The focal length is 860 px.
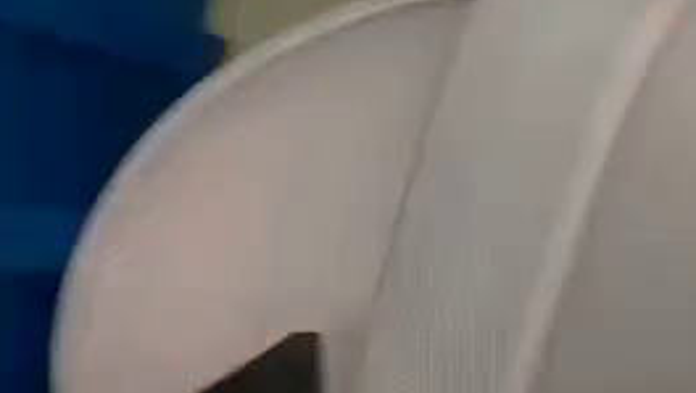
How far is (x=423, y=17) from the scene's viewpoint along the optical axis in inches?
4.11

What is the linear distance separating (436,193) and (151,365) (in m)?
0.05

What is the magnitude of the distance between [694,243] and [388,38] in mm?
49

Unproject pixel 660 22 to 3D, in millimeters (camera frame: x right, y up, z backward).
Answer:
(28, 16, -75)

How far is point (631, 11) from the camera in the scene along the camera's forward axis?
0.08 metres

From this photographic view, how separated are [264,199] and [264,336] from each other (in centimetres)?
1.8

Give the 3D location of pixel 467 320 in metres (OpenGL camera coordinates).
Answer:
(0.012, -0.012, -0.083)

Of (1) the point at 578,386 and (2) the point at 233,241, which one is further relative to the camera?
(2) the point at 233,241

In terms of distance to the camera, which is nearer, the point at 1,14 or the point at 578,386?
the point at 578,386

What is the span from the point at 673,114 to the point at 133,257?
7.4 centimetres

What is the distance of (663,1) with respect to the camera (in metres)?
0.08

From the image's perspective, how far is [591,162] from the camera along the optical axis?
0.251 feet

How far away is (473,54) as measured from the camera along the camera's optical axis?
3.33 inches

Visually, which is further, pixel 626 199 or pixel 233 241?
pixel 233 241

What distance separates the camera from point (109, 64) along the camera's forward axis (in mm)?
133

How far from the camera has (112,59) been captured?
133mm

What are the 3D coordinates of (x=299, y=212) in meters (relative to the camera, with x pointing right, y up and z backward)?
(-0.006, -0.002, -0.112)

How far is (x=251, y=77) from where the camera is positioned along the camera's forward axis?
111 mm

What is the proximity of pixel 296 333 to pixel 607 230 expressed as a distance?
0.04 meters

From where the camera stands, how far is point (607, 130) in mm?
76
